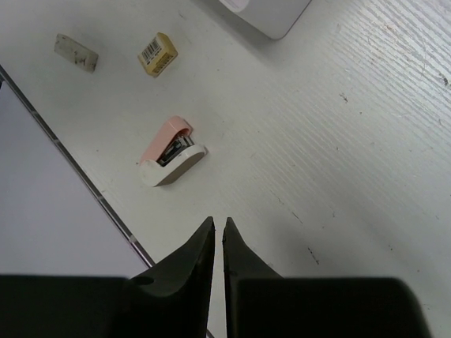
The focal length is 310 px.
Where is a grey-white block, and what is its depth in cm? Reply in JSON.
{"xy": [77, 54], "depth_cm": 32.4}
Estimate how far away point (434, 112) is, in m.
0.202
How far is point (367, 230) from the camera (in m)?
0.232
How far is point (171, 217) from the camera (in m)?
0.316
